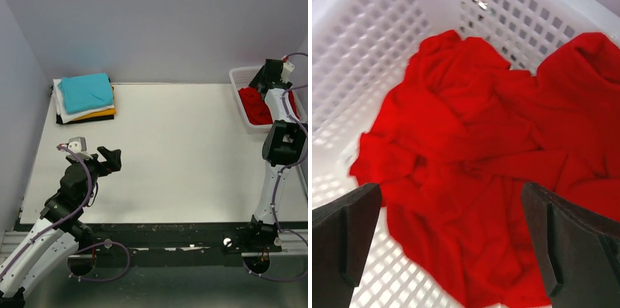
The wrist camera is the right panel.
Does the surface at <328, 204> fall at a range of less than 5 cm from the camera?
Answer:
no
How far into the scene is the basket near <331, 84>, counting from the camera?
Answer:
about 22.7 cm
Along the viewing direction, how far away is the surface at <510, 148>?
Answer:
about 24.0 cm
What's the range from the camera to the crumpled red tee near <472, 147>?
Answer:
about 23.5 cm
